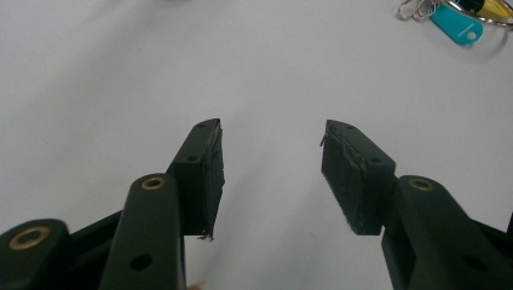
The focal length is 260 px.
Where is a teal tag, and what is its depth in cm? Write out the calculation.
Position in the image: (462, 28)
Edge pixels: (432, 15), (478, 37)
Size in pixels = √((478 - 432)² + (37 - 15)²) = 51 px
Actual size ≈ 4.1 cm
Depth = focal length · actual size / size in pixels = 260 · 4.1 / 51 = 20.9 cm
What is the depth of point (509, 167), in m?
0.193
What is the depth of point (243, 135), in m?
0.175
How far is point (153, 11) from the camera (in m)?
0.199
